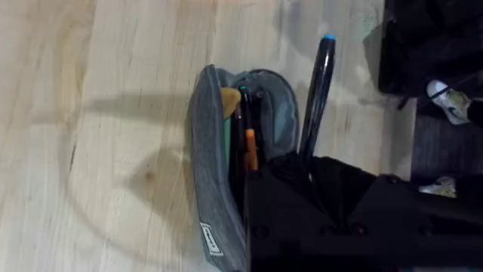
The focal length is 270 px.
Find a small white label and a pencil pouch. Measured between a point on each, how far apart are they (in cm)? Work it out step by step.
Small white label: pixel (215, 251), depth ~ 29.3 cm
Pencil pouch: pixel (220, 216), depth ~ 27.0 cm
Gap across the image ~ 4.5 cm
Depth gap = 29.3 - 27.0 = 2.3 cm
Distance = sqrt(gap across the image**2 + depth gap**2) = sqrt(4.5**2 + 2.3**2) = 5.1 cm
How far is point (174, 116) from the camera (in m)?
0.330
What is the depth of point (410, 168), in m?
0.404
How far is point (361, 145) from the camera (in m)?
0.387
